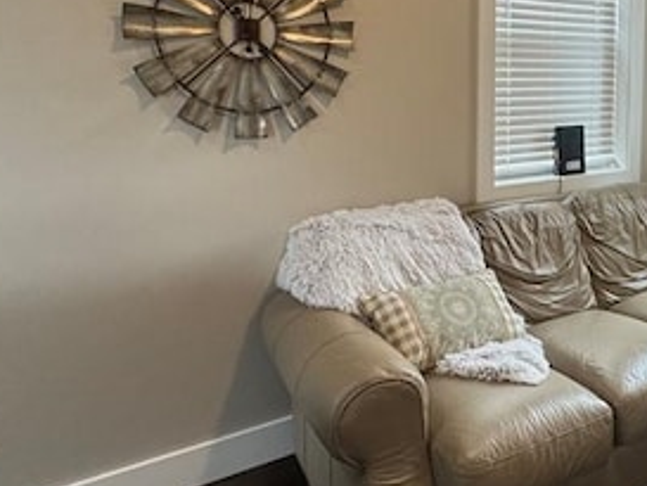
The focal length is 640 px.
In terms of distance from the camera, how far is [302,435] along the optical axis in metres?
2.31

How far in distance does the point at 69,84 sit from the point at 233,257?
73 cm

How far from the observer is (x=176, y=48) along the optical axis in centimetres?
212

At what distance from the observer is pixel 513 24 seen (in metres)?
2.60

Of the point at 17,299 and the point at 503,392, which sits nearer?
the point at 503,392

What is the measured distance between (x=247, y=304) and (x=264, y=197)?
1.23 feet

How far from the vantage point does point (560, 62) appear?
2743 millimetres

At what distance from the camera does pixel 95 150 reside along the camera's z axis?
2.14 metres

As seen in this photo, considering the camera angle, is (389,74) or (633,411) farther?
(389,74)

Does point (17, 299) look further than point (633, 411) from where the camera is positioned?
Yes

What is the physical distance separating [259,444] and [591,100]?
206cm

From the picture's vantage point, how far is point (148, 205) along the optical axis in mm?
2233

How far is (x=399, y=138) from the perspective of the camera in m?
2.48

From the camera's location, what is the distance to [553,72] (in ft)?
8.99

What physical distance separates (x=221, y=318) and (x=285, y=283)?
272 mm

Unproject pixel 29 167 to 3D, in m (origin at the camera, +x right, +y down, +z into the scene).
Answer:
(-0.80, -0.24, 2.10)

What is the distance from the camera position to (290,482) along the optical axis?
2469 millimetres

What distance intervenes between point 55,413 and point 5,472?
0.19 m

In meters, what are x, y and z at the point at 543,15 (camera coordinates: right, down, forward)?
(0.99, -1.04, 2.65)

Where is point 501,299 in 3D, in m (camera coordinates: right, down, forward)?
(0.62, 0.20, 2.19)

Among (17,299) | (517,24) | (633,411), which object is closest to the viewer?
(633,411)

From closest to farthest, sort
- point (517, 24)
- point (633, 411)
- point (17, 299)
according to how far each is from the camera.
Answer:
1. point (633, 411)
2. point (17, 299)
3. point (517, 24)

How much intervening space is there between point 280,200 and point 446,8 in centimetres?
98
